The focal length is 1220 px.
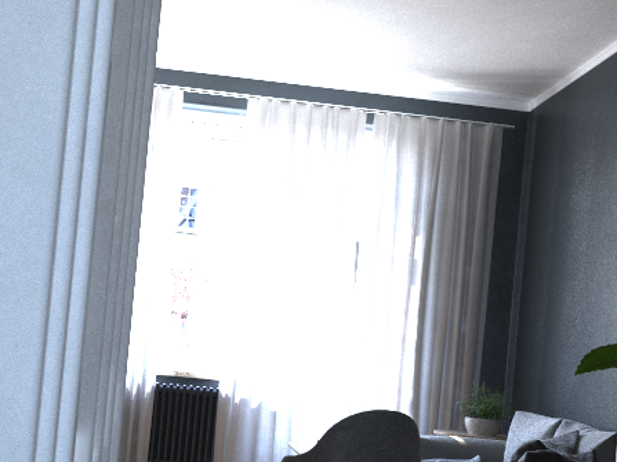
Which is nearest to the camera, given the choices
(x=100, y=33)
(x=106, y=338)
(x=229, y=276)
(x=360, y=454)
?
(x=100, y=33)

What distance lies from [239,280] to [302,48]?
1.64 meters

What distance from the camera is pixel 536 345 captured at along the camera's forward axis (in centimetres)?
814

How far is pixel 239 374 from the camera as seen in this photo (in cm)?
838

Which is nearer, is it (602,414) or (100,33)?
(100,33)

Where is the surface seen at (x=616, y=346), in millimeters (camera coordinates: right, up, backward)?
(839, -315, -3300)

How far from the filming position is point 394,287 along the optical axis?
856 centimetres

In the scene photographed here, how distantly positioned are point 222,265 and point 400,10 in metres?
2.65

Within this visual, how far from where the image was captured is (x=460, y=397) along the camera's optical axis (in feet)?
28.2

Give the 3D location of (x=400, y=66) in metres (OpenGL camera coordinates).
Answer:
(0.62, 1.09, -8.28)

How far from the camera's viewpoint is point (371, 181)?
8662 millimetres

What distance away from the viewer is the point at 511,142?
29.4ft

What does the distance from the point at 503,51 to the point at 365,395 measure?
252 cm

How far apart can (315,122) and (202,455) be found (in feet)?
8.11

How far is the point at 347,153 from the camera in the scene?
28.3 ft

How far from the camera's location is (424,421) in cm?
854

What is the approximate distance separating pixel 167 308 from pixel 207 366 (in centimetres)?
51

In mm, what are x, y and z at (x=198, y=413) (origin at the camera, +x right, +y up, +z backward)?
(-775, -1279, -8542)

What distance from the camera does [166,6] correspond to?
7391 millimetres

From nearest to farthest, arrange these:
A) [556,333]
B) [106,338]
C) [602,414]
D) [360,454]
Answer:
[106,338], [360,454], [602,414], [556,333]

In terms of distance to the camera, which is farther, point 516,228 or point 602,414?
point 516,228

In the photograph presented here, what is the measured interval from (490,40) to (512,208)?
1.82 metres

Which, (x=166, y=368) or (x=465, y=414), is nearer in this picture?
(x=465, y=414)
